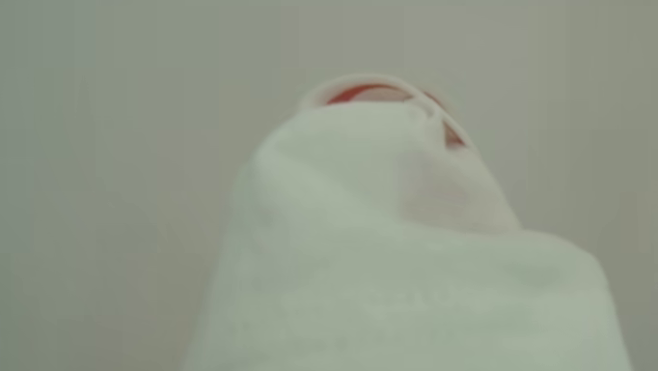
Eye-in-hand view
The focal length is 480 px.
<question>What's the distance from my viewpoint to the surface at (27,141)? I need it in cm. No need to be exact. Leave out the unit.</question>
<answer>27</answer>
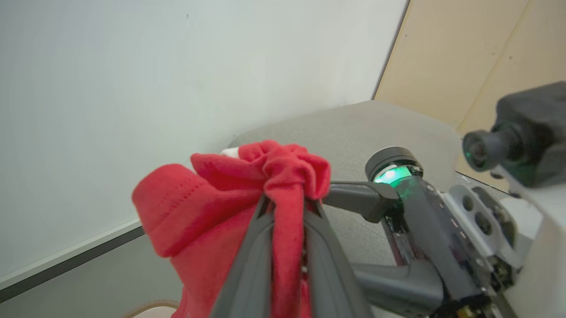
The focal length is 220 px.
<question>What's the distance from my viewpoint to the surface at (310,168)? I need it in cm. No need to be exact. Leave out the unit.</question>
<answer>9</answer>
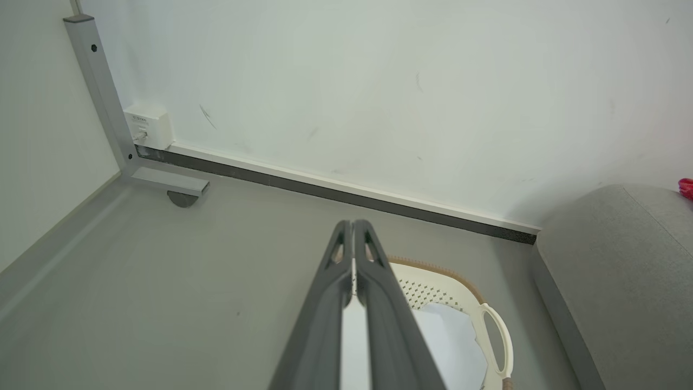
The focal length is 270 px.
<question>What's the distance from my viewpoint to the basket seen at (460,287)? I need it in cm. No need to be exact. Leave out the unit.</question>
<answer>48</answer>
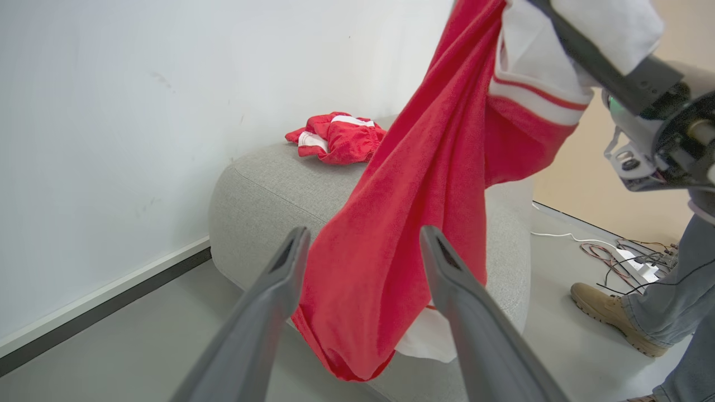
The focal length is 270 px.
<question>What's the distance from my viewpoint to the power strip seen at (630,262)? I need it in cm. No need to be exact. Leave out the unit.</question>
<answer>109</answer>
